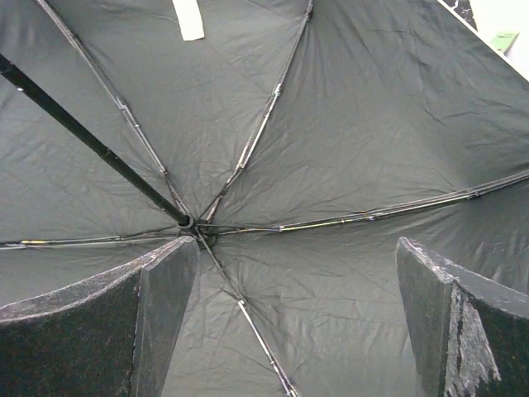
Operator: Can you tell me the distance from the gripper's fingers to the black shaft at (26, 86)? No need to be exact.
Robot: around 18 centimeters
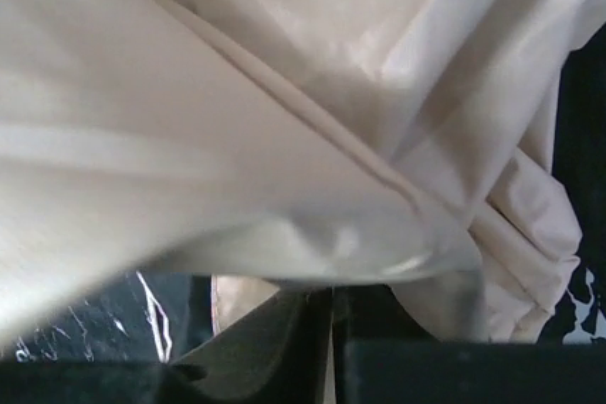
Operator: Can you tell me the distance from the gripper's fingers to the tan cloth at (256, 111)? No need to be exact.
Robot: around 6 centimeters
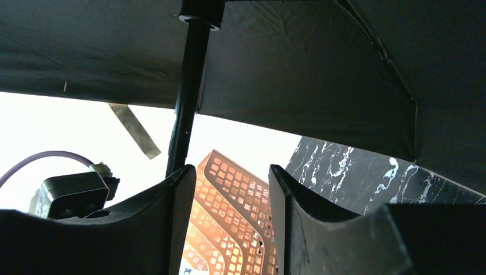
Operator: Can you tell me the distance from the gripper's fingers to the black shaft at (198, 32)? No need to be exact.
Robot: around 8 centimeters
